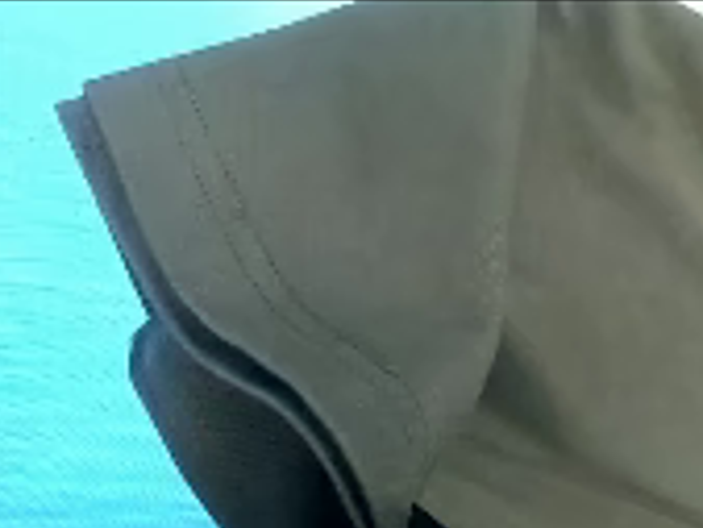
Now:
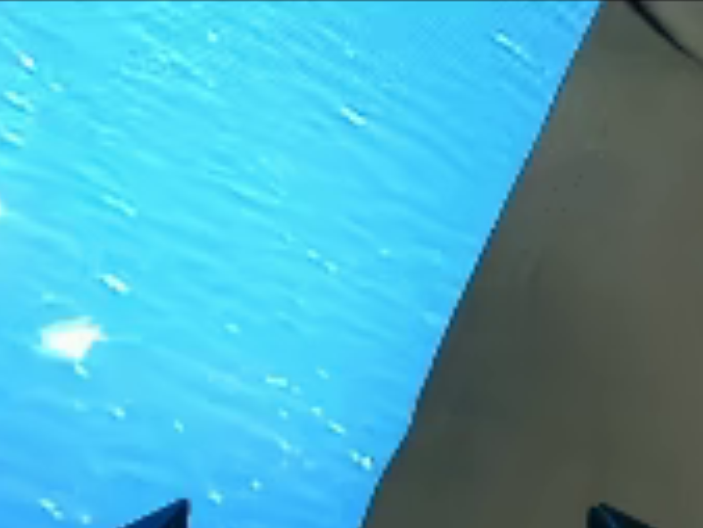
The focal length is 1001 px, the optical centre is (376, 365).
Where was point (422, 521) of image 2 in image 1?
out of view
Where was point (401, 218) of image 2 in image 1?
out of view
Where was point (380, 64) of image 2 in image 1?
out of view
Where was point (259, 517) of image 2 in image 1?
out of view
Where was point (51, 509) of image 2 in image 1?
out of view
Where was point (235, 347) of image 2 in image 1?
out of view
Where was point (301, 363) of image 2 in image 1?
out of view
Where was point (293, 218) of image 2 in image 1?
out of view
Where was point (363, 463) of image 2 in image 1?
out of view
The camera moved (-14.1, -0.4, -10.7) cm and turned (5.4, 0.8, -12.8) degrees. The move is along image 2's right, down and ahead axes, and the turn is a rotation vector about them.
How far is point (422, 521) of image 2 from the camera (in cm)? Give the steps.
Match in image 1: out of view, so can't triangulate
Depth by eye ≈ 34.7 cm
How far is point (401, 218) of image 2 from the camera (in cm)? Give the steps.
Match in image 1: out of view, so can't triangulate
Depth by eye ≈ 31.3 cm
